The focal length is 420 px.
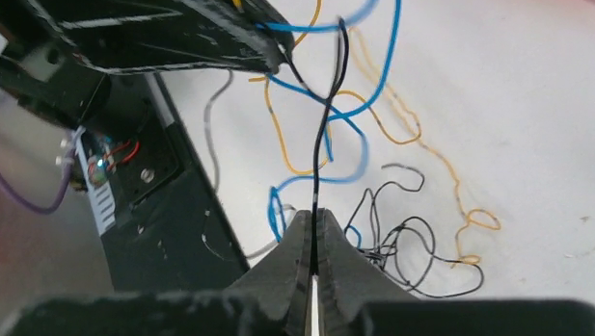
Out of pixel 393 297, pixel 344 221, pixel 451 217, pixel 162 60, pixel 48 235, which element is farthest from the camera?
pixel 48 235

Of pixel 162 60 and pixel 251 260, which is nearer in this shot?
pixel 162 60

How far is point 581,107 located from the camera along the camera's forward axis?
303mm

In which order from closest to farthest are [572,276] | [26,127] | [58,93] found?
1. [572,276]
2. [58,93]
3. [26,127]

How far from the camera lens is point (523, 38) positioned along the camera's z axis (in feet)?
1.119

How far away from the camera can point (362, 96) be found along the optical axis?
382 mm

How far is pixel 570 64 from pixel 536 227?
13.7 cm

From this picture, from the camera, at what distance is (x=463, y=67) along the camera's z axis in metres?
0.353

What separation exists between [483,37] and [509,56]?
30 mm

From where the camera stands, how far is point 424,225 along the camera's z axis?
1.041 ft

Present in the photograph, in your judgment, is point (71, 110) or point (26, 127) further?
point (26, 127)

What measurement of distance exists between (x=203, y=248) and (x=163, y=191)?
0.084 m

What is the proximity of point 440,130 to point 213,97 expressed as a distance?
243mm

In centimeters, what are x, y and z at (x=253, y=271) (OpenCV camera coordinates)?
(-0.9, 2.3, 9.1)

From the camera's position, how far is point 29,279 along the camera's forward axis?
463 mm

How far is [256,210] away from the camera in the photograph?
382mm

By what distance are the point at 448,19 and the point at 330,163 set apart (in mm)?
173

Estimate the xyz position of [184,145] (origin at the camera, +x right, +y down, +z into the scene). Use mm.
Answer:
(-119, -23, 449)

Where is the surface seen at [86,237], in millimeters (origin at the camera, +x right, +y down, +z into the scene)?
(-225, 74, 454)

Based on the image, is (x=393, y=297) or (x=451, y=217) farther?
(x=451, y=217)

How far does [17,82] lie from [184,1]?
0.305 meters

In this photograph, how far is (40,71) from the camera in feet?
1.228

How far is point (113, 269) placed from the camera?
0.420 metres
